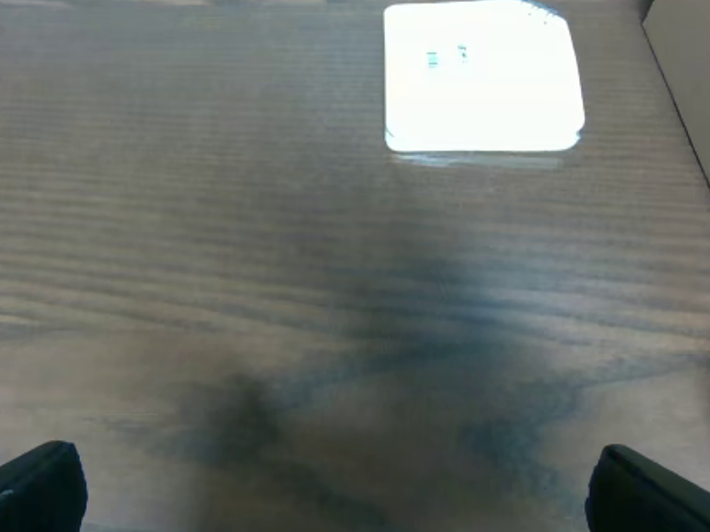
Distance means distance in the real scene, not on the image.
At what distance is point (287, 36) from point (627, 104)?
16.0 cm

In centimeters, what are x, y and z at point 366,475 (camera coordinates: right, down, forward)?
(0.4, 6.8, 17.7)

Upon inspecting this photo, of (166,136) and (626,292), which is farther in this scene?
(166,136)

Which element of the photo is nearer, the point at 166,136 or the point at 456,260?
the point at 456,260

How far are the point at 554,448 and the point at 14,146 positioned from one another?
255 millimetres

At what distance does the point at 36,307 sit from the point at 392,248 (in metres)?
0.140

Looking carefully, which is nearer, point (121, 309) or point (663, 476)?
point (663, 476)

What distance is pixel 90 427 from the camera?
0.185 meters

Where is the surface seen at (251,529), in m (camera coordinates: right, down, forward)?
(-0.033, 0.083, 0.170)

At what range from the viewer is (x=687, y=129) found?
23.7cm

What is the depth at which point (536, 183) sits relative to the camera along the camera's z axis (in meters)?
0.228

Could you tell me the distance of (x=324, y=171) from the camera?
23.3 centimetres

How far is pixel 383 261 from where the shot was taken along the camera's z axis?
213mm

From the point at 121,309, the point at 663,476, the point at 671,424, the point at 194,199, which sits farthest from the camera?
the point at 194,199

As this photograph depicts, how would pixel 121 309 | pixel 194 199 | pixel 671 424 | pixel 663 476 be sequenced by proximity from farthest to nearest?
pixel 194 199 > pixel 121 309 > pixel 671 424 > pixel 663 476

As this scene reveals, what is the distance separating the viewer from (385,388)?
190 mm

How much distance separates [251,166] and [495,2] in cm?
14.0

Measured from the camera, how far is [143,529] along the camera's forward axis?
0.170 m

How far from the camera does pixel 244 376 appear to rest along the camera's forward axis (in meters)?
0.193

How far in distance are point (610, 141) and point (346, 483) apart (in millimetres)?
176

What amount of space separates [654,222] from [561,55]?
8.5 cm

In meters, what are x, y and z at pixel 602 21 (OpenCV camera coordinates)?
(0.119, -0.117, 0.271)

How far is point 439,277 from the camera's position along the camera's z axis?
21.0 cm
